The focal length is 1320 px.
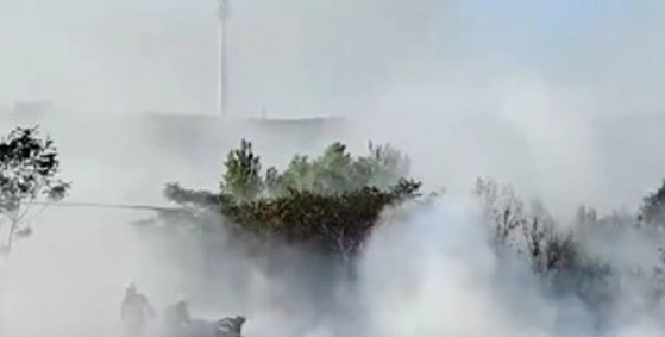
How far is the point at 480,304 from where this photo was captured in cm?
2916

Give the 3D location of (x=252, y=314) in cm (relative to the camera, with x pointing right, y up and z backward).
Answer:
(-179, -329, -2961)

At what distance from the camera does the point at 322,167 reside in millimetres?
38533

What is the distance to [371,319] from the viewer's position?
28.7 m

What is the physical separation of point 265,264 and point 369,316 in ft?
17.7

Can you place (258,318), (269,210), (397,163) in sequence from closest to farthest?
1. (258,318)
2. (269,210)
3. (397,163)

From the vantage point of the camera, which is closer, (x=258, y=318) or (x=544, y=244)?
(x=258, y=318)

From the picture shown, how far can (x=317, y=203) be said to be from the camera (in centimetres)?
3421

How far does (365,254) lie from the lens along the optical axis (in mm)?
33262

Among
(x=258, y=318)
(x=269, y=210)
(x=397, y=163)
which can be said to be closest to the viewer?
(x=258, y=318)

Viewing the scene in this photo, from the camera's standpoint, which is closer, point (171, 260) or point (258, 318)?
point (258, 318)

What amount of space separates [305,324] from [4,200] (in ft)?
23.8

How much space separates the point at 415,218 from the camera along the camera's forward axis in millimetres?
34677

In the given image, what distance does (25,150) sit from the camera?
2944 cm

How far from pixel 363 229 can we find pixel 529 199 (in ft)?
30.1

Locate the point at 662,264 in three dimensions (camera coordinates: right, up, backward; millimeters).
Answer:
(9053, -2649, -36230)

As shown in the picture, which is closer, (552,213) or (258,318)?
(258,318)

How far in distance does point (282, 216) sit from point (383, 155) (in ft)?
29.9

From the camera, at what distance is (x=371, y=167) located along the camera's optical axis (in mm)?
39190

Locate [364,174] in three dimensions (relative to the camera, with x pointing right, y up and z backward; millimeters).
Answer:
(939, -176, -38626)

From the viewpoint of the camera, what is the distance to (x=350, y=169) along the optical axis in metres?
38.7

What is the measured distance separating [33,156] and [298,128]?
4549 cm

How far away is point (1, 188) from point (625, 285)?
15.6 m
